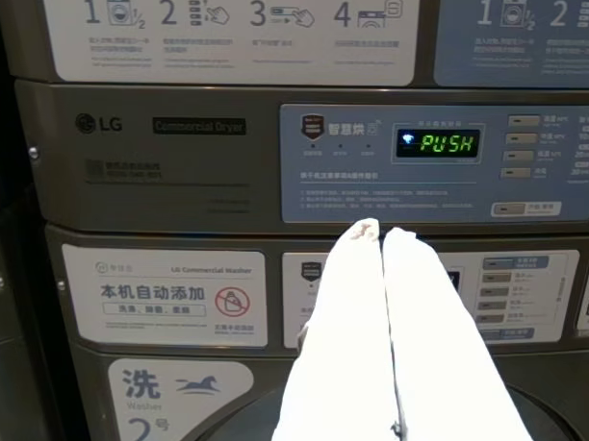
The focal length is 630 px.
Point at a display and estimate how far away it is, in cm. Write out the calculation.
Pixel: (419, 141)
Edges: (396, 143), (479, 143)
Size in the image = 479 - 396 = 83 px
Physical size: about 7.0 cm
Depth = focal length * physical size / size in the image = 630 * 7.0 / 83 = 53.1 cm
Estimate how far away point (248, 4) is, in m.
0.469
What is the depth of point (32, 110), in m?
0.517
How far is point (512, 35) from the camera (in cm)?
48.7
